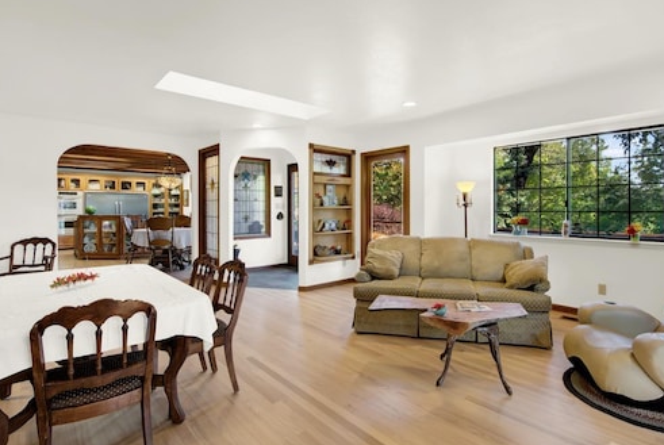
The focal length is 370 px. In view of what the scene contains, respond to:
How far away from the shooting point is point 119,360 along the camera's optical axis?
218cm

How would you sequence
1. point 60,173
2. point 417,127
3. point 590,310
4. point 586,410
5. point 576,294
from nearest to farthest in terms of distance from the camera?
1. point 586,410
2. point 590,310
3. point 576,294
4. point 417,127
5. point 60,173

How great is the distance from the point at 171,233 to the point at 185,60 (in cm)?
519

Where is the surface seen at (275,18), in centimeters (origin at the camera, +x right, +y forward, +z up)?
(-35, 236, 132)

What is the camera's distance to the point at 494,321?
8.65 feet

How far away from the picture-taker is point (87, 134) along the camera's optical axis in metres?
5.35

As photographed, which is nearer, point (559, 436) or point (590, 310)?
point (559, 436)

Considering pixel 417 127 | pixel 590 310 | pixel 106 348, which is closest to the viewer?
pixel 106 348

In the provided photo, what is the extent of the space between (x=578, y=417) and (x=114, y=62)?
14.0 ft

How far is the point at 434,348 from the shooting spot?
3.43 meters

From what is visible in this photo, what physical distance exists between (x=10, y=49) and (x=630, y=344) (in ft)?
16.5

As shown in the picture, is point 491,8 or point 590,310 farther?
point 590,310

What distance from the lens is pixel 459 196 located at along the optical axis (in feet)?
17.3

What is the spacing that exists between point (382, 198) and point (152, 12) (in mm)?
4288

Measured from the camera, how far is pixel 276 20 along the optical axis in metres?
2.40

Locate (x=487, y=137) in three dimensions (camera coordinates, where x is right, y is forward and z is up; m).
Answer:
(1.96, 4.44, 1.07)

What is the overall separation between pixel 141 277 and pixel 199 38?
5.97 ft

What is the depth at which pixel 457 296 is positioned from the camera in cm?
353

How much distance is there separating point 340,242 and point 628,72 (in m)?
4.43

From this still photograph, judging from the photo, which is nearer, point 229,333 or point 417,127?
point 229,333

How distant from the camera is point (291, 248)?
818 centimetres

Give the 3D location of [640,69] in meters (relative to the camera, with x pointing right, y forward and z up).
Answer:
(2.82, 3.12, 1.40)

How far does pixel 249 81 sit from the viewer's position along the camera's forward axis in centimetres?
357
